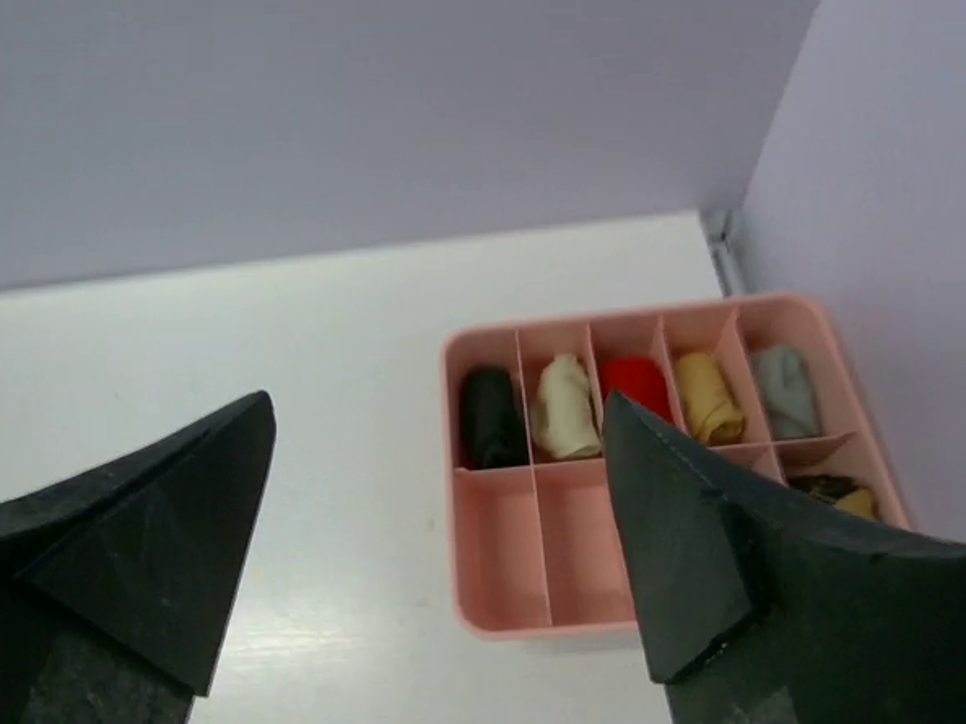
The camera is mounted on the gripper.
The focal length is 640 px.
the fabric near <779, 370> left-right relation to gripper: right
lateral correction for the roll near <714, 418> (centimetres): right: 20
side shift to align with the tray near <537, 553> (centimetres): right: 7
approach-axis distance from the jaw tips to the fabric near <779, 370> (centimetres): 22
fingertips to the tray along approach axis (centimetres): 10
